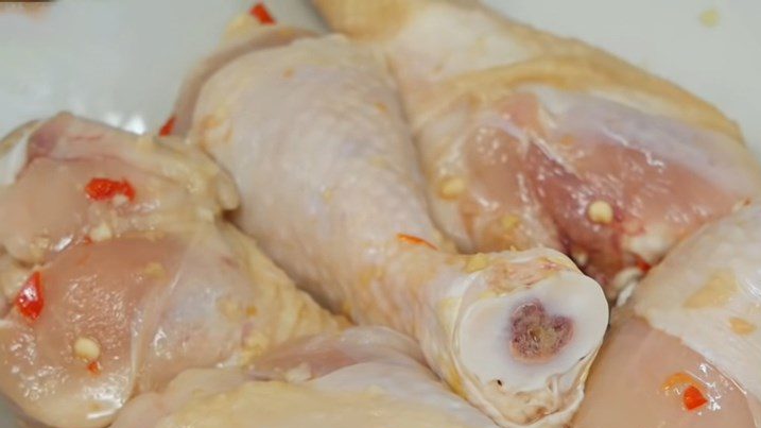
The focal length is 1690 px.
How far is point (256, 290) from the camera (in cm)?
29.7
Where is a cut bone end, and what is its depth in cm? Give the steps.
Pixel: (533, 346)
Edges: (503, 423), (563, 266)
Span in the image = sqrt((563 - 503)**2 + (423 - 266)**2) = 168 px
Real span ~ 2.6 cm
Distance from the camera = focal length * real span / span in the image = 1690 * 2.6 / 168 = 26.2 cm
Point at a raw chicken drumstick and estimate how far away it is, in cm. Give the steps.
Pixel: (387, 234)
Edges: (219, 68), (575, 406)
Span in the image = sqrt((575 - 219)**2 + (406 - 68)**2) = 491 px
Real span ~ 8.6 cm
Distance from the camera = focal length * real span / span in the image = 1690 * 8.6 / 491 = 29.6 cm
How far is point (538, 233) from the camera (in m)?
0.299
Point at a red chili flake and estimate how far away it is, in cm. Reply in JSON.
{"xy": [109, 189], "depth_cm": 29.5}
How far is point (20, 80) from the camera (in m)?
0.345
